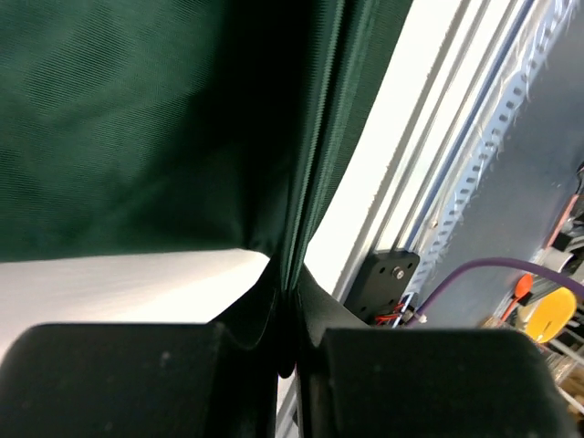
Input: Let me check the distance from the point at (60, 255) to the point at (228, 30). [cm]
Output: 10.8 cm.
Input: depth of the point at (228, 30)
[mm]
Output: 132 mm.
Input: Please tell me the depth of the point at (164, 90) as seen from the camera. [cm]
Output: 12.9 cm.
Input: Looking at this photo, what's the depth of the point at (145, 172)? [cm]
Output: 13.8 cm.
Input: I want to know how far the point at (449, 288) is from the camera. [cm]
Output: 42.4 cm.
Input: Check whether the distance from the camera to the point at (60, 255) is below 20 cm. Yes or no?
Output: Yes.
